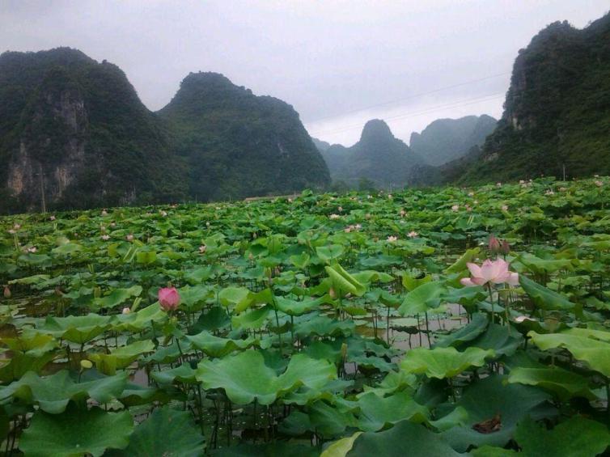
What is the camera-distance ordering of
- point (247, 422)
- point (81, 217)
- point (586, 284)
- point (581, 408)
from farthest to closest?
point (81, 217), point (586, 284), point (247, 422), point (581, 408)

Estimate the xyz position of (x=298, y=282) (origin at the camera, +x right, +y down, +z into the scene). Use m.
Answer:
(-0.04, 0.33, 2.69)

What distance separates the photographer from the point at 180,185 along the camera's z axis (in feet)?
116

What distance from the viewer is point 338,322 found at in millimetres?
1735

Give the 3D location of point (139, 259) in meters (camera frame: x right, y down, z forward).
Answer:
(-1.16, 0.22, 3.14)

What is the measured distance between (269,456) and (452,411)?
456 millimetres

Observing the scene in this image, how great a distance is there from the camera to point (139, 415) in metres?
1.62

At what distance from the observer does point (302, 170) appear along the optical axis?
5106 centimetres

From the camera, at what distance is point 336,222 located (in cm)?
618

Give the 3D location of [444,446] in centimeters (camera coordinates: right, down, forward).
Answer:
(26, 41, 84)

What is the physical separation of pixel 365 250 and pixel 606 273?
6.38ft

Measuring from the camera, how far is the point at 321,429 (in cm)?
103

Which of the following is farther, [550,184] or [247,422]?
[550,184]

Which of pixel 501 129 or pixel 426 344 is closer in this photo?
pixel 426 344

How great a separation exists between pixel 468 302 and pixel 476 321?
126 millimetres

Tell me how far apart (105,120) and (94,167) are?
547 cm

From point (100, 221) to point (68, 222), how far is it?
2.49ft

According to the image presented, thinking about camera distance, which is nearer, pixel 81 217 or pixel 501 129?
pixel 81 217

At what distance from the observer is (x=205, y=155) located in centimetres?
4469

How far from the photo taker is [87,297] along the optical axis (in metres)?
2.79

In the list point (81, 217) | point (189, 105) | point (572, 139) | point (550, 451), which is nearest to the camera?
point (550, 451)

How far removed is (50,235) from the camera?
6316 millimetres

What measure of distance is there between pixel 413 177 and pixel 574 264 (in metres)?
39.5
